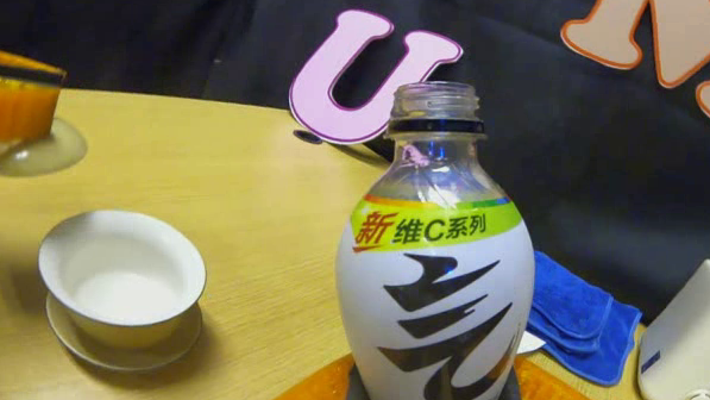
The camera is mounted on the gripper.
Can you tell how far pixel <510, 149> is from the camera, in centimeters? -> 54.0 cm
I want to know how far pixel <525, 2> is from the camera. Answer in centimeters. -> 47.9 cm
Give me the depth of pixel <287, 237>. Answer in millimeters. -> 356 mm
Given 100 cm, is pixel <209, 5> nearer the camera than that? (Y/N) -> Y
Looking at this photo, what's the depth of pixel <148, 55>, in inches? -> 31.9 in
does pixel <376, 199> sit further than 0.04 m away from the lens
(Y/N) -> Y
